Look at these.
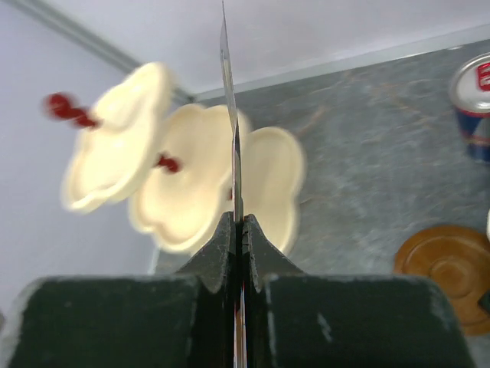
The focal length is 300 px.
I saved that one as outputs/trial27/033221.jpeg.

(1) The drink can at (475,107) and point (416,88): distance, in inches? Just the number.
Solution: 7.3
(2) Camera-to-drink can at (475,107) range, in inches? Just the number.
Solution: 9.3
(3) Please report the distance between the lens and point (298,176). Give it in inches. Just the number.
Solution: 18.5
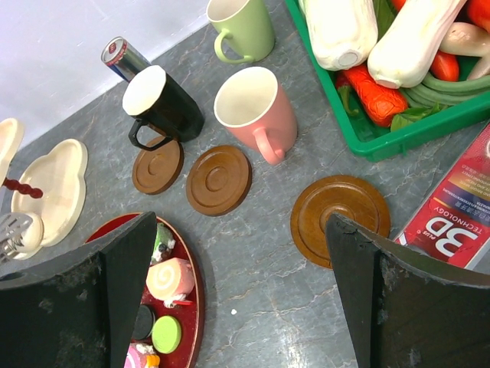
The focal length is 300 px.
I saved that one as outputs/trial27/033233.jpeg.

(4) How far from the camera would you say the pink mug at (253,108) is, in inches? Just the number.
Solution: 15.5
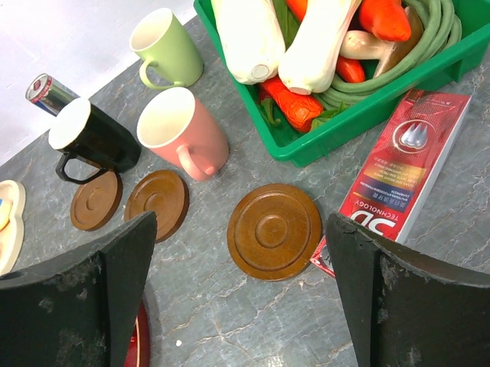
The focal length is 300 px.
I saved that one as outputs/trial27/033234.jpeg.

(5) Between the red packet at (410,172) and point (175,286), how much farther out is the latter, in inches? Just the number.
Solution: 4.3
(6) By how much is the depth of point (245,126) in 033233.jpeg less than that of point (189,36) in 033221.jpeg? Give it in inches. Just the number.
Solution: 8.5
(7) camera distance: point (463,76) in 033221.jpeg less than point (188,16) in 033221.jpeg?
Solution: Yes.
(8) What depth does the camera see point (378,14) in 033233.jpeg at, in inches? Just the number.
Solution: 14.2
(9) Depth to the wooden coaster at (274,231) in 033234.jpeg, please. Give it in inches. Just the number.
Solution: 13.0
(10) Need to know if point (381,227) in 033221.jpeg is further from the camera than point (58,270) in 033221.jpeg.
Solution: No.
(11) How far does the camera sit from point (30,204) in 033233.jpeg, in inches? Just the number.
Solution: 27.1
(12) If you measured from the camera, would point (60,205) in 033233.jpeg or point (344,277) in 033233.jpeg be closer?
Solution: point (344,277) in 033233.jpeg
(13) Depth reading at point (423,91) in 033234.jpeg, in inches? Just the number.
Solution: 11.1
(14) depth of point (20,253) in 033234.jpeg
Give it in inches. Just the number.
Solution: 21.5
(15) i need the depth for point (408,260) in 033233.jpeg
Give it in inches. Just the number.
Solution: 3.4
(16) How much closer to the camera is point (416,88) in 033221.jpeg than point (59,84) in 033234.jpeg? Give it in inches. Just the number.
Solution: 3.3
